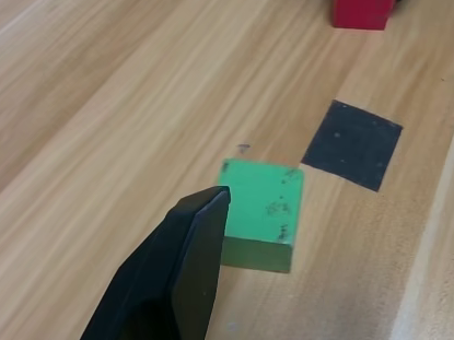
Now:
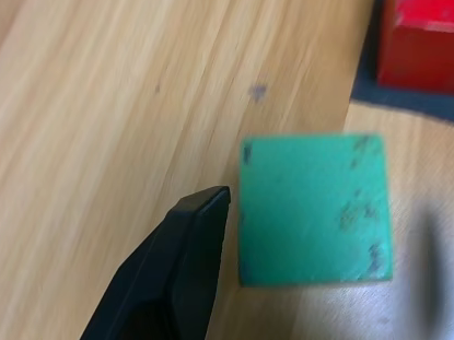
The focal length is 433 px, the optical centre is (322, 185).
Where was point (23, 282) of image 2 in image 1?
[67, 233]
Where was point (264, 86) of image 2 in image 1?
[248, 145]
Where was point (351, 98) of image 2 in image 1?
[302, 161]
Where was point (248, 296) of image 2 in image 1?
hidden
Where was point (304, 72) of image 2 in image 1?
[276, 141]
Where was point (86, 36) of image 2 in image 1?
[145, 98]
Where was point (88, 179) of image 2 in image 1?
[124, 180]
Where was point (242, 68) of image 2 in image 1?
[237, 132]
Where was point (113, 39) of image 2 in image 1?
[161, 103]
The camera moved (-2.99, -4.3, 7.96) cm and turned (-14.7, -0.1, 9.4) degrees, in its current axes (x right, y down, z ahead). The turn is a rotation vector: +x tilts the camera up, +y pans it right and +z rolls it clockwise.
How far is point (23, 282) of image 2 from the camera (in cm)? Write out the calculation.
Same point in image 1: (67, 233)
Lens distortion: small
Corrected for the turn = (67, 233) rotated by (14.7, 0.1, -9.4) degrees = (72, 163)
Parallax in y = 163 - 282 = -119 px
Pixels from centre = 163 - 185 = -22 px
Depth = (focal length * move down - pixels from centre * move ahead) / parallax = (433 * (-4.3) - (-22) * 7.96) / (-119) = (-1861.9 - (-175.12)) / (-119) = -1686.78 / (-119) = 14.2 cm
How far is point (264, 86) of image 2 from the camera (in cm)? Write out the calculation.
Same point in image 1: (248, 145)
Lens distortion: small
Corrected for the turn = (248, 145) rotated by (14.7, 0.1, -9.4) degrees = (229, 42)
Parallax in y = 42 - 86 = -44 px
Pixels from centre = 42 - 185 = -143 px
Depth = (focal length * move down - pixels from centre * move ahead) / parallax = (433 * (-4.3) - (-143) * 7.96) / (-44) = (-1861.9 - (-1138.28)) / (-44) = -723.62 / (-44) = 16.4 cm
